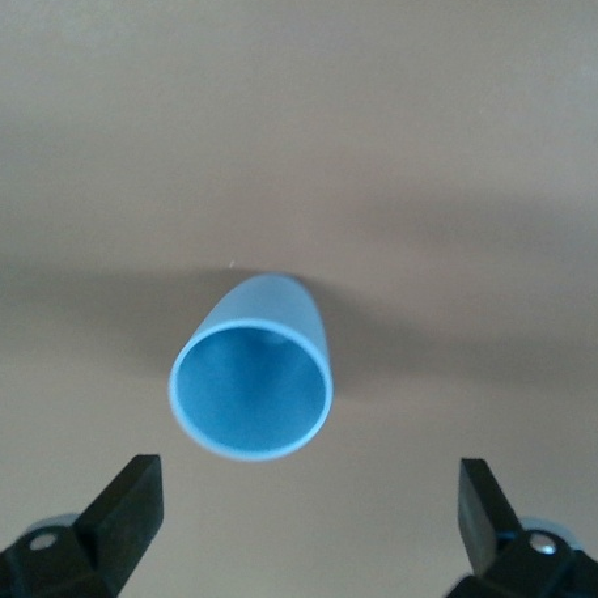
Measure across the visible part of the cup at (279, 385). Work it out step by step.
Real span ~ 7.8 cm
Edges: (199, 325), (324, 419)
Apparent span = sqrt((324 - 199)**2 + (419 - 325)**2) = 156 px
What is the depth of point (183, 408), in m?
0.251
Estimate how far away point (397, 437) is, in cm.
38.4
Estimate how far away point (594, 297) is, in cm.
34.9
